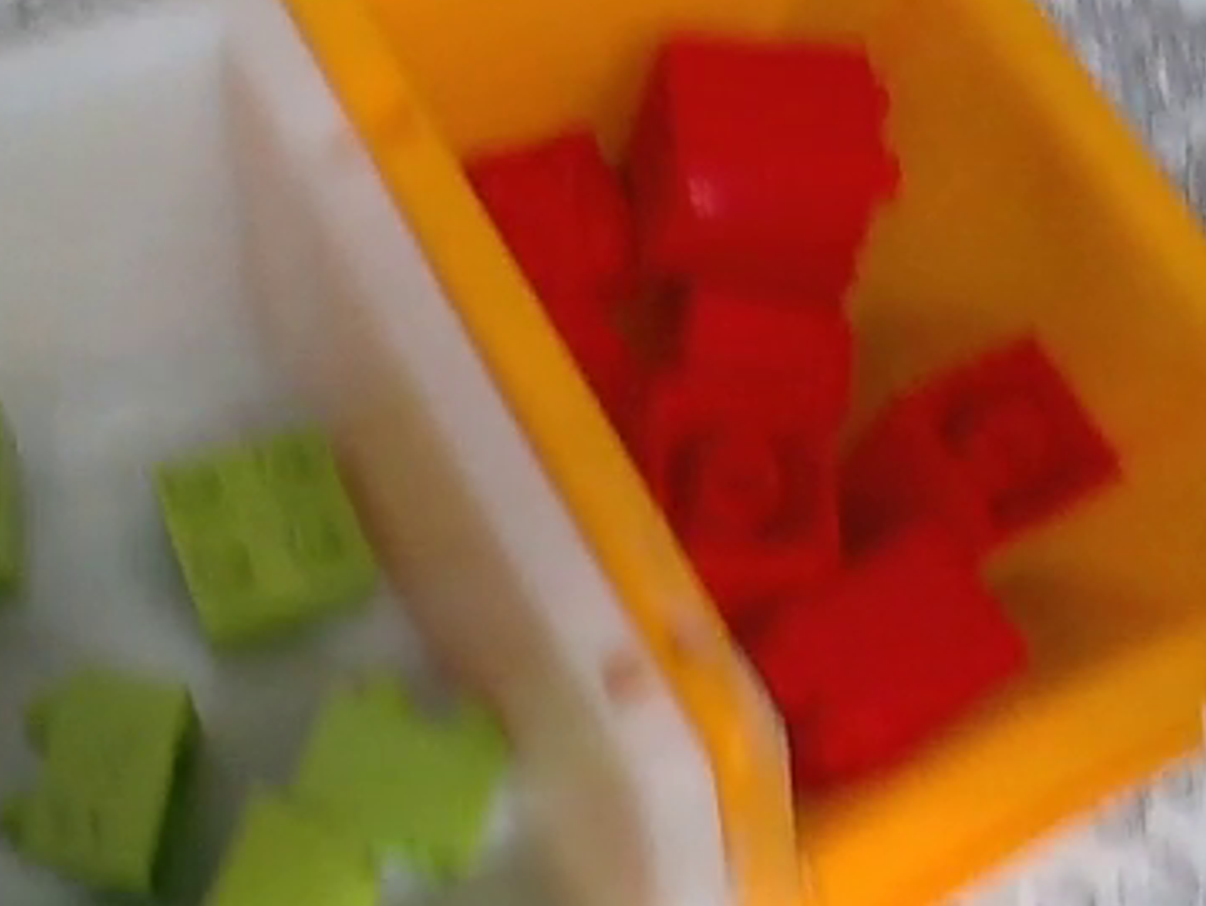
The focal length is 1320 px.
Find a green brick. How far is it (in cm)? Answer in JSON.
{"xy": [112, 735], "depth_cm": 20.3}
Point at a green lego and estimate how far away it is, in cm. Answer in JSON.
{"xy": [267, 543], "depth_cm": 22.9}
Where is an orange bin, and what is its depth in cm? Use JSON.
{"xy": [500, 21], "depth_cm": 22.2}
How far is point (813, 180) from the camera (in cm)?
23.0
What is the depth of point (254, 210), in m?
0.22
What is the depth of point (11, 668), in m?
0.23
